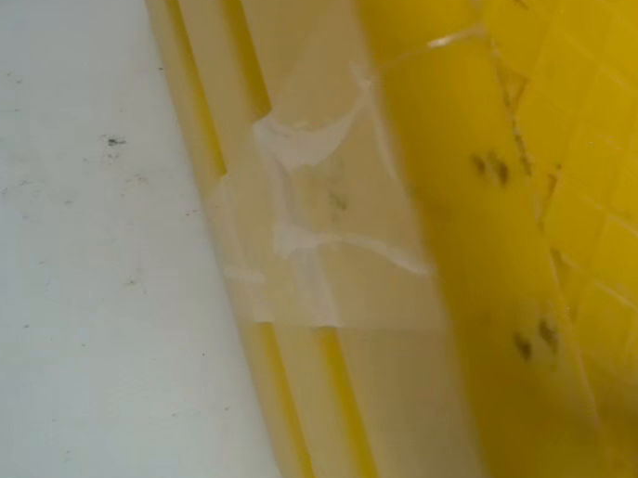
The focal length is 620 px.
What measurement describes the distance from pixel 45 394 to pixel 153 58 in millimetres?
127

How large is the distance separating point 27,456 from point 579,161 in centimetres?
24.6

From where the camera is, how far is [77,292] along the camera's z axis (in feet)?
0.929

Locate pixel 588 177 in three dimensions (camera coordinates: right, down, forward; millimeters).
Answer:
(39, -8, 86)

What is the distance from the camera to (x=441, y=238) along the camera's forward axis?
78 millimetres

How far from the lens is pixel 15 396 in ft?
0.910

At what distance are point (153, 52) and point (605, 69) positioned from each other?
0.783 ft

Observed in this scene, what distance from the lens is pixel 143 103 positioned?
0.293 meters

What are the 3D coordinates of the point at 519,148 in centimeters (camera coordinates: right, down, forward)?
(2.6, -1.1, 7.8)

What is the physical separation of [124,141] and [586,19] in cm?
23.2

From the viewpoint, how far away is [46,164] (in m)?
0.285

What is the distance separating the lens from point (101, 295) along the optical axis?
28.5 cm

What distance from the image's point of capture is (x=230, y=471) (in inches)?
11.41

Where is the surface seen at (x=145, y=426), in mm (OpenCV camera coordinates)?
(-60, 66, 285)

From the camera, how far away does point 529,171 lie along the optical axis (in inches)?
3.11

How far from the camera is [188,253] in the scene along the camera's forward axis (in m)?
0.292
